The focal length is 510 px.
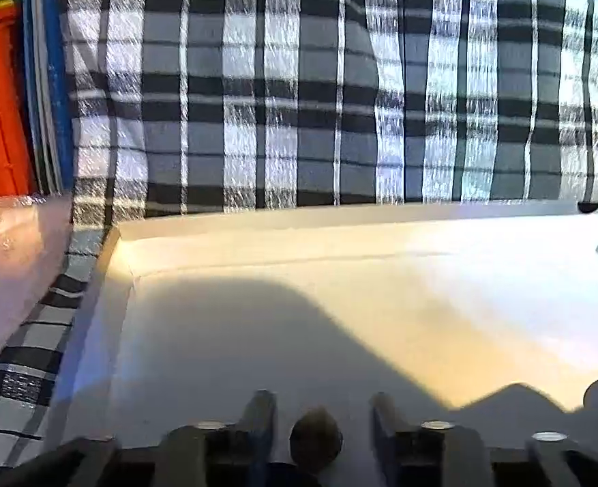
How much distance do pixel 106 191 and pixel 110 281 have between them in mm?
78

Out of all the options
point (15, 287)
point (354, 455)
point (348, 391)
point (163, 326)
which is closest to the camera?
point (354, 455)

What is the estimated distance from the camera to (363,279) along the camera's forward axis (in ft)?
0.797

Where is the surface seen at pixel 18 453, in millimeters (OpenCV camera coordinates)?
(-106, 75, 157)

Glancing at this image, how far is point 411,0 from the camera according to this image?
0.856 ft

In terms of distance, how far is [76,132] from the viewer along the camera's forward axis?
266 millimetres

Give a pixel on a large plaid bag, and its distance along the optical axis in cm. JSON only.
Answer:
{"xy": [363, 41], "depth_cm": 25.9}

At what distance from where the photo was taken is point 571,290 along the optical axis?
0.794 ft

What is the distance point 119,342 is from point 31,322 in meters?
0.051

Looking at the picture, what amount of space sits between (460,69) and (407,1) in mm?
49

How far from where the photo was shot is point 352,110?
267mm

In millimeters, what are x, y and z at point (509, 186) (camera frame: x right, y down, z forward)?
(121, -34, 278)

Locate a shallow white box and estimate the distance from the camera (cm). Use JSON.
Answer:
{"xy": [397, 300], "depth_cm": 23.3}

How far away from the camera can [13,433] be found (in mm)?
164

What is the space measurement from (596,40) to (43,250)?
0.357 m

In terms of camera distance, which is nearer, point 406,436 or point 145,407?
point 406,436

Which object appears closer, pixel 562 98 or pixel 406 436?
pixel 406 436

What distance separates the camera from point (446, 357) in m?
0.205

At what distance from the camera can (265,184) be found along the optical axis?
28.0 centimetres
